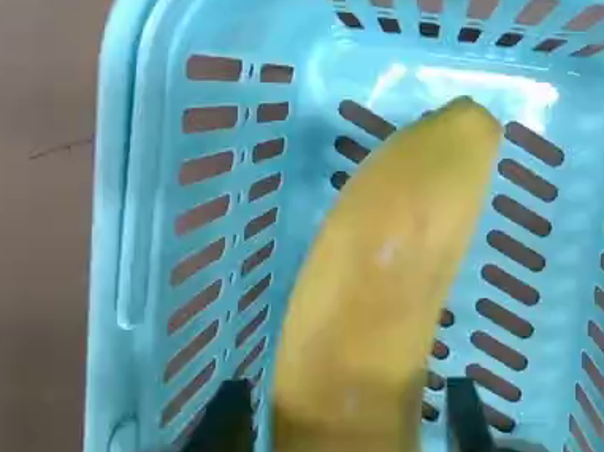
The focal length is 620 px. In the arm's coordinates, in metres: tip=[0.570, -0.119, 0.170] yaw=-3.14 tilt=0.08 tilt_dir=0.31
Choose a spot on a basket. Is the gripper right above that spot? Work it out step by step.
Basket: pixel (138, 105)
Where the gripper would land: (352, 401)
Offset right in the picture ≈ -0.058 m
Offset up in the picture ≈ 0.075 m
Picture right, in the arm's axes = (cos(yaw), sin(yaw)) = (cos(-3.14), sin(-3.14)) = (-1.000, -0.002)
Picture up, in the arm's axes = (-sin(yaw), cos(yaw)) = (0.002, -1.000)
Move = offset right · picture right + offset up · picture up = -0.058 · (-1.000, -0.002) + 0.075 · (0.002, -1.000) = (0.058, -0.075) m
New position = tip + move = (0.570, -0.119) + (0.058, -0.075) = (0.628, -0.194) m
Length of the move = √(0.058² + (-0.075)²) = 0.095 m
Lined up (within 0.02 m)? 0.095 ≥ 0.02, so no
